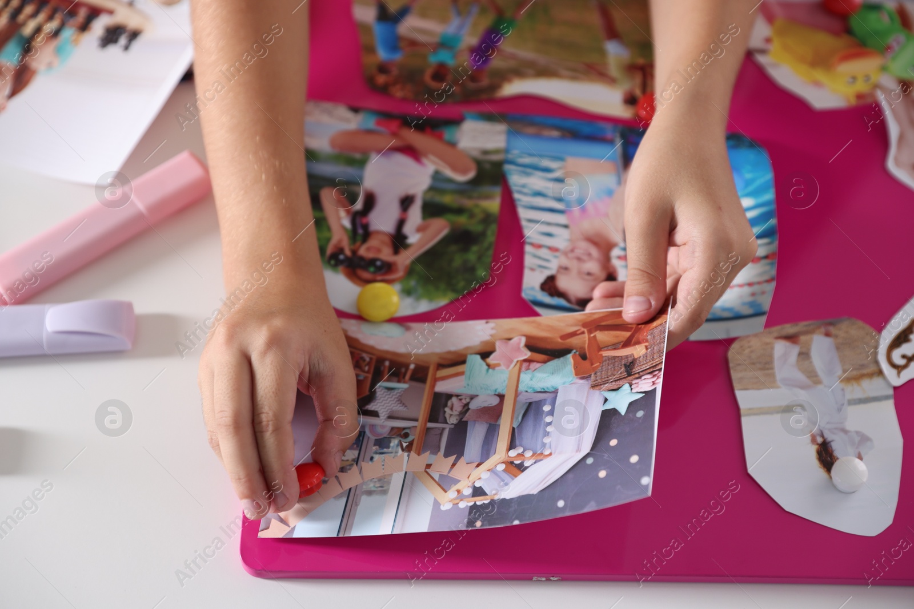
In the real world, how wide is the pink marker cap?
2.1 cm
How far apart, point to point, are the pink marker cap seen at (171, 186) and the photograph seen at (487, 424)?
Best guess: 17.5 cm.
whats closer to the camera the photograph seen at (487, 424) or the pink marker cap
The photograph is nearer.
